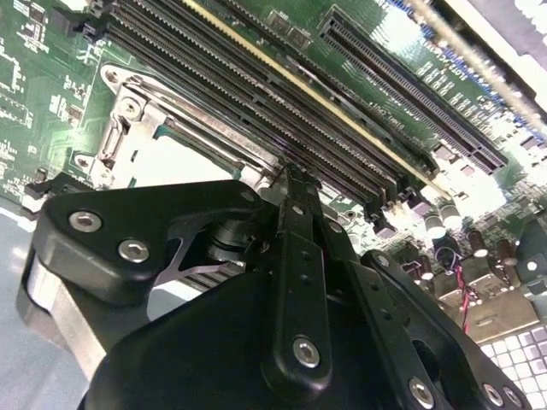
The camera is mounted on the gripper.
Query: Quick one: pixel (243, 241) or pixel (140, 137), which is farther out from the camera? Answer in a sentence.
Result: Pixel (140, 137) is the more distant one.
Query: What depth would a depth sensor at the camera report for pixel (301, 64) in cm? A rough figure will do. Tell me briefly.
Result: Maybe 13 cm.
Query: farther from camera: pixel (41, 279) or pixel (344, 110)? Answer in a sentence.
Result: Pixel (344, 110) is deeper.
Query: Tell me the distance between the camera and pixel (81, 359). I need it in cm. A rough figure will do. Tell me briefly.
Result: 7 cm, roughly.
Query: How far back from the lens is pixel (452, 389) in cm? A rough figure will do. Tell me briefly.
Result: Roughly 8 cm.
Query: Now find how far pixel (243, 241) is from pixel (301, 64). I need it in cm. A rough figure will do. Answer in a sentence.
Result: They're about 7 cm apart.
